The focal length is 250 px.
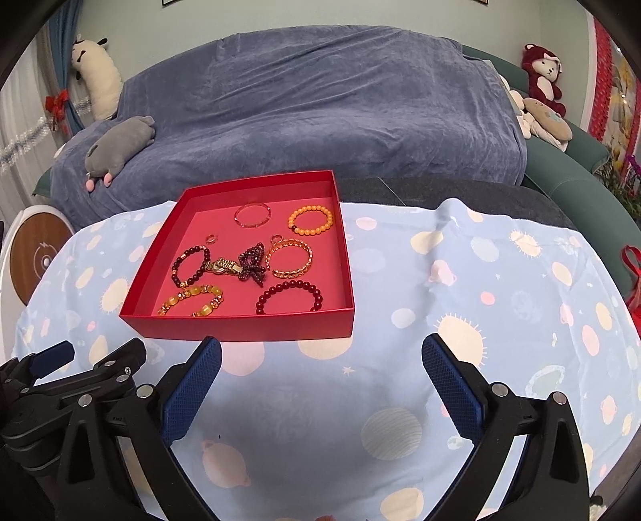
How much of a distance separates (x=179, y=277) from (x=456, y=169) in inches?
37.44

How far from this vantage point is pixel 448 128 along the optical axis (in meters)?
0.769

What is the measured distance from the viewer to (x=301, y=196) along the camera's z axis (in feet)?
1.234

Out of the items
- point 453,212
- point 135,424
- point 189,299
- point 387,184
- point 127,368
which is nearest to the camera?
point 135,424

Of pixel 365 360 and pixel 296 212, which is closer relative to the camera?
pixel 365 360

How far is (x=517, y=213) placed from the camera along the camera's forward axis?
348 millimetres

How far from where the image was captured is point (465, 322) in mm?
224

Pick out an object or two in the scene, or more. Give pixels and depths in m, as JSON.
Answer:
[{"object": "dark blue cover", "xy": [321, 112], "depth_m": 0.872}, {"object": "red box", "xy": [240, 329], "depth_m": 0.205}, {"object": "blue cloth", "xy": [501, 321], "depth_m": 0.218}]

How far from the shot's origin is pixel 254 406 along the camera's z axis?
0.605 ft

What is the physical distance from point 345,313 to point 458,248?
19.3 cm

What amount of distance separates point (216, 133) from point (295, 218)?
0.826 m

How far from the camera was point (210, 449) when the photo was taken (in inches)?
6.12

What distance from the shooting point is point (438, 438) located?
15.2 centimetres

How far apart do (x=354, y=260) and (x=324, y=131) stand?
65.1 centimetres

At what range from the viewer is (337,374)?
203 mm

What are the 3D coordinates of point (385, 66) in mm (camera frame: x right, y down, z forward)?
(304, -974, 868)

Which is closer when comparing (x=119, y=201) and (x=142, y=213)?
(x=142, y=213)

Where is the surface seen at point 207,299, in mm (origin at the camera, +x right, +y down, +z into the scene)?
(-130, 34, 261)
